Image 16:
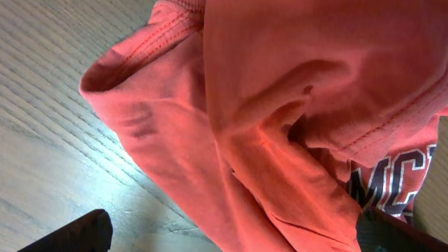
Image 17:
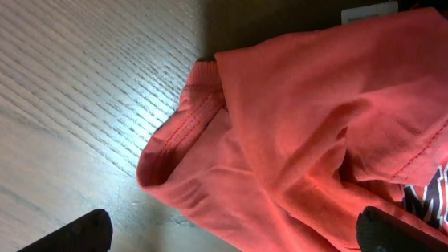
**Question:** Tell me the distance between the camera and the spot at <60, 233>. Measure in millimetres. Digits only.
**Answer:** 72

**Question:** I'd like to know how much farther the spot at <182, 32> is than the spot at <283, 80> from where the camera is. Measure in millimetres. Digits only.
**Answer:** 23

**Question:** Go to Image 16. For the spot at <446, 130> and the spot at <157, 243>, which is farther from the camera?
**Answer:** spot at <157, 243>

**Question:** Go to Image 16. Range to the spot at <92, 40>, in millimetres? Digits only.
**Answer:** 156

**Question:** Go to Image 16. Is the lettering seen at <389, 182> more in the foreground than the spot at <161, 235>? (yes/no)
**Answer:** yes

